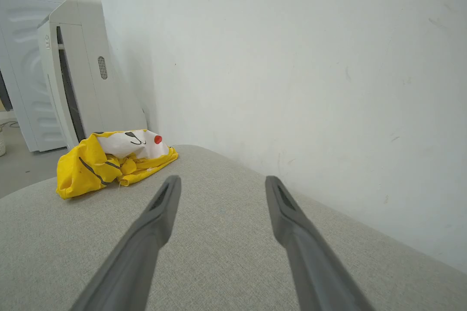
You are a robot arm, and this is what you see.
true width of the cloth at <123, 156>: 9.3 cm
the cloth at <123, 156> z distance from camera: 41.0 cm
